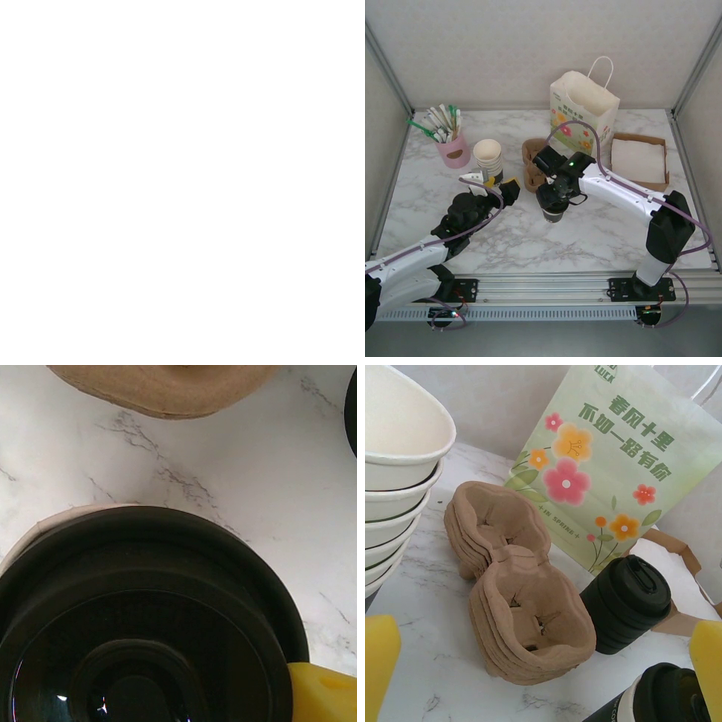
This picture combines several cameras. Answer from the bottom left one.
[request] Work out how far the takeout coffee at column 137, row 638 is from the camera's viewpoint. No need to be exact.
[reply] I'd say 3 in.
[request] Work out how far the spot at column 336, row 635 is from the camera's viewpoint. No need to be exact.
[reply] I'd say 9 in.
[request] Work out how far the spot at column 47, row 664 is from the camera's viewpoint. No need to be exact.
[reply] I'd say 3 in.
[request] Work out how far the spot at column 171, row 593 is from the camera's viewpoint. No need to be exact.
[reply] I'd say 3 in.
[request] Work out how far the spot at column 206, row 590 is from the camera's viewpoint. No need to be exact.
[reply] I'd say 3 in.
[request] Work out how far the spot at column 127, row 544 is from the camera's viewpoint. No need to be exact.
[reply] I'd say 4 in.
